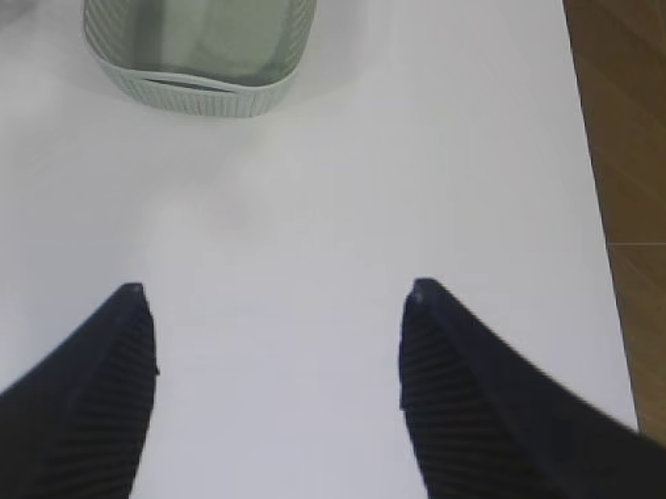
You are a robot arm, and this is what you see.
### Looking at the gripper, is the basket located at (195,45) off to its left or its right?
Going by the photo, left.

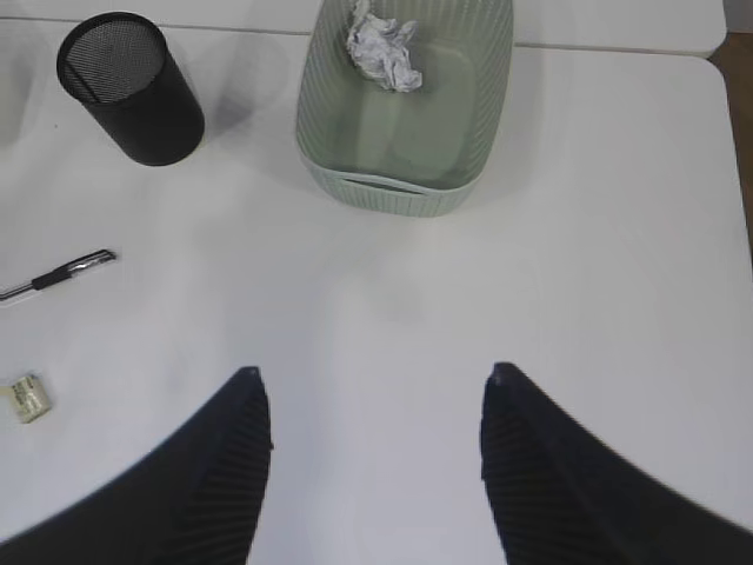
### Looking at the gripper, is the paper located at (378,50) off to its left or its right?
Going by the photo, right.

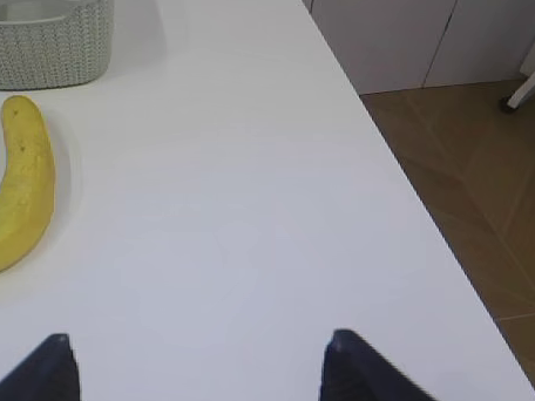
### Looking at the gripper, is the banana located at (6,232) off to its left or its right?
Going by the photo, left.

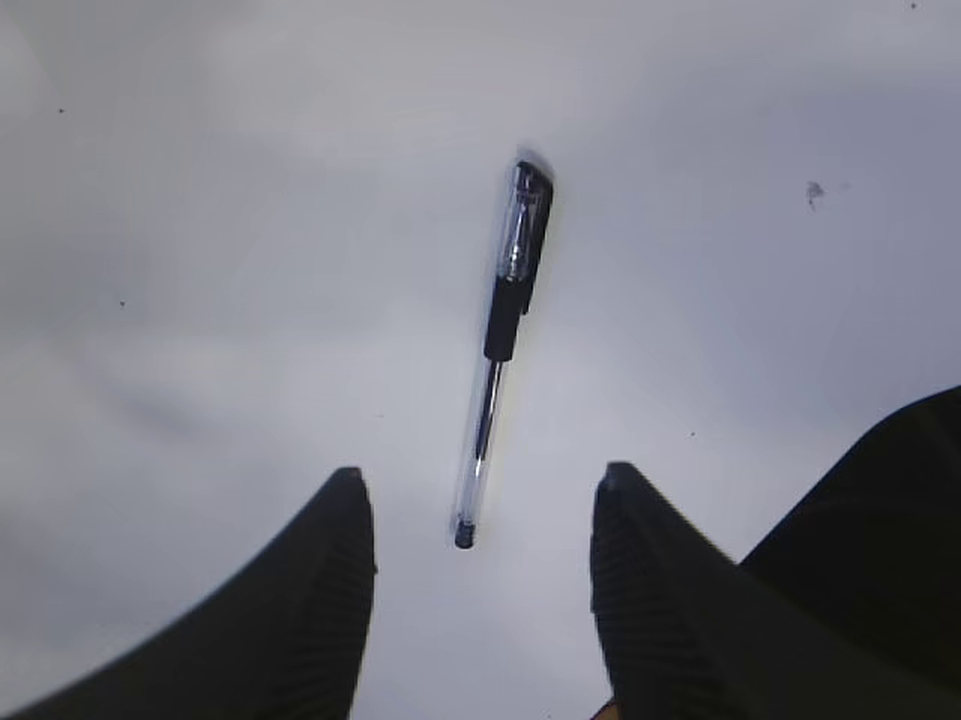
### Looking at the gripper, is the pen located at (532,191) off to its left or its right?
Going by the photo, right.

